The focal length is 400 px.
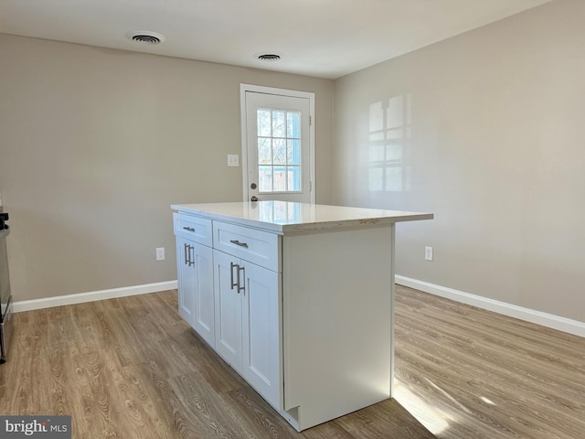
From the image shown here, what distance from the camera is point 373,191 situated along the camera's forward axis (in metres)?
4.07

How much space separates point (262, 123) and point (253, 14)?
4.84ft

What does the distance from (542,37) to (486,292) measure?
6.00ft

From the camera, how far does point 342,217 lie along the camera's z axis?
1641 millimetres

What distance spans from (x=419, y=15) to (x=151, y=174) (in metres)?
2.52

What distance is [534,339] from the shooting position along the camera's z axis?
8.17ft

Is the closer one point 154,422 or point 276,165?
point 154,422

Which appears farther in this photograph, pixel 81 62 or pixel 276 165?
pixel 276 165

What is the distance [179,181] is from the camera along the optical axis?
3.73 metres

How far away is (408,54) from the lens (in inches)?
141

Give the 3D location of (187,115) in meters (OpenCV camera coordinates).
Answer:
(-0.98, -0.97, 3.72)

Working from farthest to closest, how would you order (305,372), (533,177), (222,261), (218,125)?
(218,125) → (533,177) → (222,261) → (305,372)

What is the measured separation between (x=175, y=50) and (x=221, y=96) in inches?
23.7

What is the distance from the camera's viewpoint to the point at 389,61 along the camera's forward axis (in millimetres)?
3773

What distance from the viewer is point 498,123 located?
2930mm

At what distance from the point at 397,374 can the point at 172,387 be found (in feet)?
3.75

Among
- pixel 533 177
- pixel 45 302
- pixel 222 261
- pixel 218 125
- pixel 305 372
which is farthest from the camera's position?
pixel 218 125

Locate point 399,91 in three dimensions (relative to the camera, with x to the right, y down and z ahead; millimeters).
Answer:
(995, -1182, 3693)

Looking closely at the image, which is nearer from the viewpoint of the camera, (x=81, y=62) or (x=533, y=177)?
(x=533, y=177)

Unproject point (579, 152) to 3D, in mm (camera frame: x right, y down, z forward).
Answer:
(1799, -420, 2494)

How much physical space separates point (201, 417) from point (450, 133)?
277 centimetres

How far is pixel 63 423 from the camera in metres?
1.67

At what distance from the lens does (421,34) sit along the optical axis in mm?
3125
